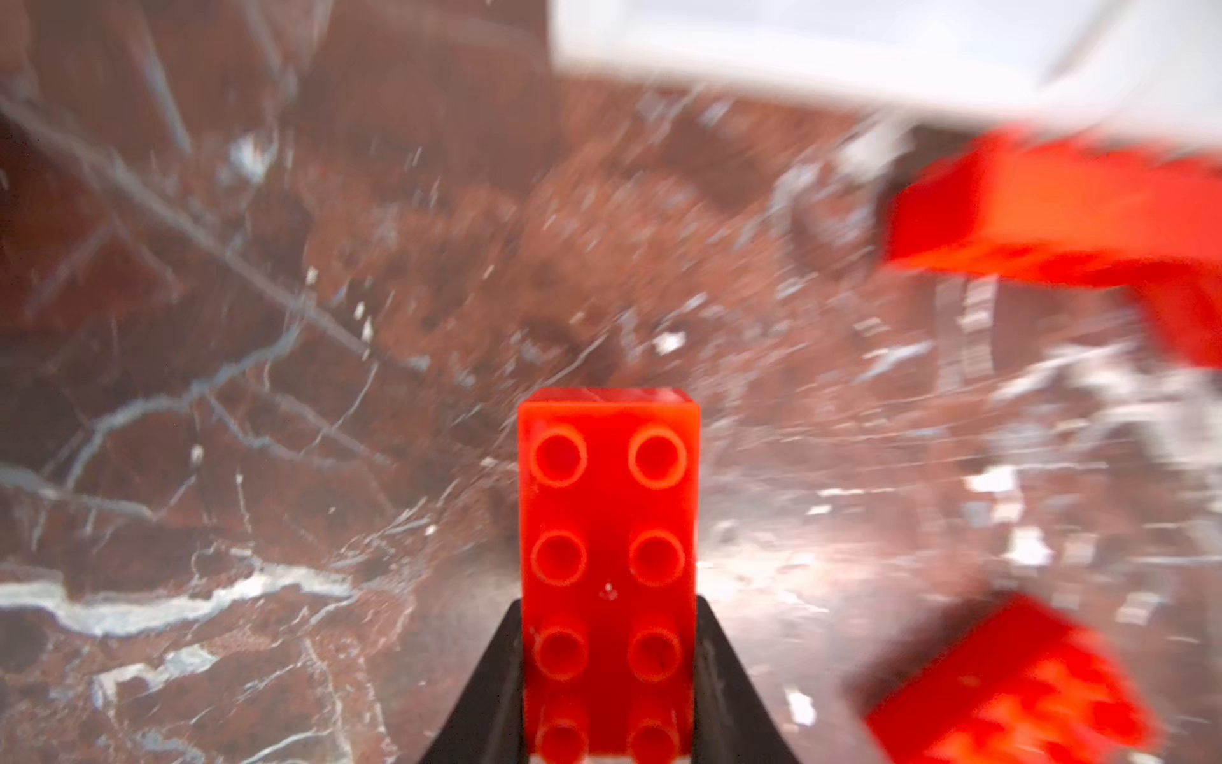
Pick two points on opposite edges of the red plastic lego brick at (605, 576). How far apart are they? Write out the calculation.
True size ≈ 3.0 cm
Edges: (522, 576), (694, 576)
Size in pixels = 694 - 522 = 172 px
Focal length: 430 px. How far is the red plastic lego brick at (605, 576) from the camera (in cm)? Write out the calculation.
Depth = focal length · true size / size in pixels = 430 · 3.0 / 172 = 7.5 cm
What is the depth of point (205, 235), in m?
0.118
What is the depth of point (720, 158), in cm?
12.1
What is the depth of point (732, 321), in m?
0.124
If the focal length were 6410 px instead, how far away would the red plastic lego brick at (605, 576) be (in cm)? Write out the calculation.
Depth = focal length · true size / size in pixels = 6410 · 3.0 / 172 = 111.8 cm
